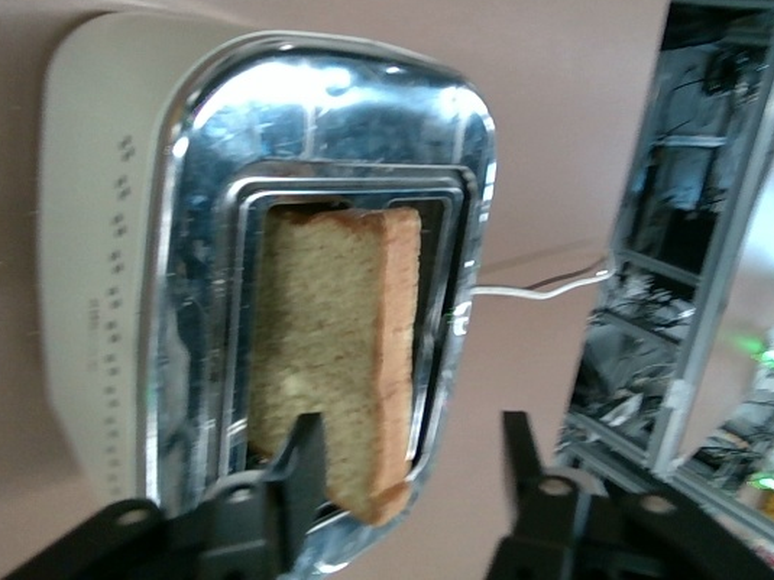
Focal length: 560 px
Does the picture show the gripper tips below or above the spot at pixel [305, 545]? In the picture, the gripper tips are above the spot at pixel [305, 545].
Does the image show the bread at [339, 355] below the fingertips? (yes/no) No.
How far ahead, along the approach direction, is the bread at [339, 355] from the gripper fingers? The forward distance from the fingertips along the tool axis to the bread at [339, 355] is 3.3 centimeters.
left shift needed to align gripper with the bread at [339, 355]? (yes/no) yes
